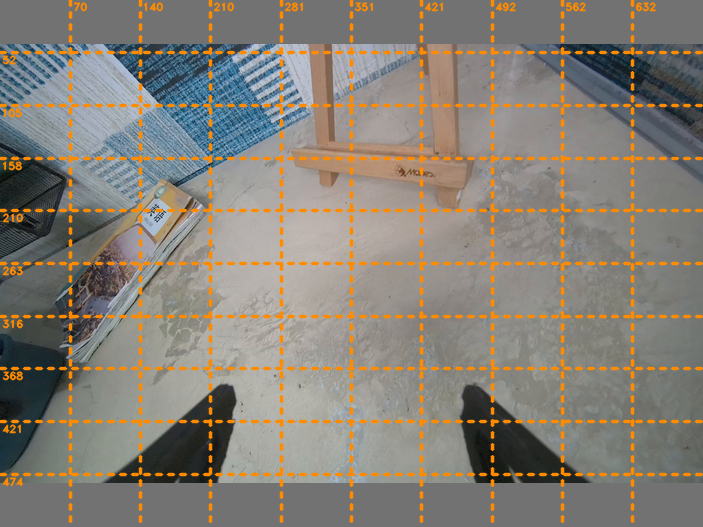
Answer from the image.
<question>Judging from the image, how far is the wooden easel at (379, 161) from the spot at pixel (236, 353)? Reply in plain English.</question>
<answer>Somewhere around 0.238m.</answer>
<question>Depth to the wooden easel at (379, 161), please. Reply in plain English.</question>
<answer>Roughly 0.234m.</answer>
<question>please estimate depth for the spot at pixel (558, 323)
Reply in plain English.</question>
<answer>It's roughly 0.182m from the lens.</answer>
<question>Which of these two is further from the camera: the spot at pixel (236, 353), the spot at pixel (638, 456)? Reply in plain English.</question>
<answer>The spot at pixel (236, 353) is further.</answer>
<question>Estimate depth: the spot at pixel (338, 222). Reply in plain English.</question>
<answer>0.297m.</answer>
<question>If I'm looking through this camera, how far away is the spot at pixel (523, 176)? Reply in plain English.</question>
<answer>It's about 0.240m away.</answer>
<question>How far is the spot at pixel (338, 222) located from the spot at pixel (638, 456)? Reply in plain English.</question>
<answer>0.279m</answer>
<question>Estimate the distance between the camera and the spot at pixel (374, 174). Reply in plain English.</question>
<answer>That's 0.243m.</answer>
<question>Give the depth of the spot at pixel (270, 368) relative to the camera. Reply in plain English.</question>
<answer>About 0.245m from the camera.</answer>
